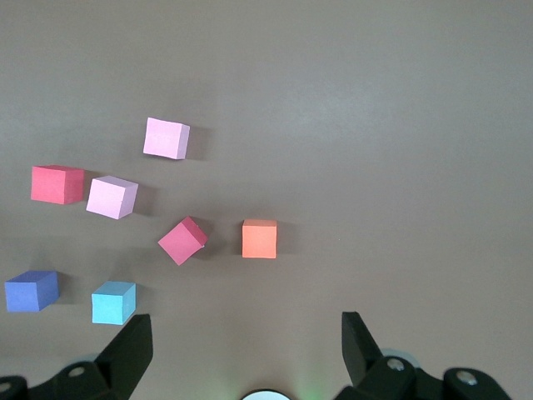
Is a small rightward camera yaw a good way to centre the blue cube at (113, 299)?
no

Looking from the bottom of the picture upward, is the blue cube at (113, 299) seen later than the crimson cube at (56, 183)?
no

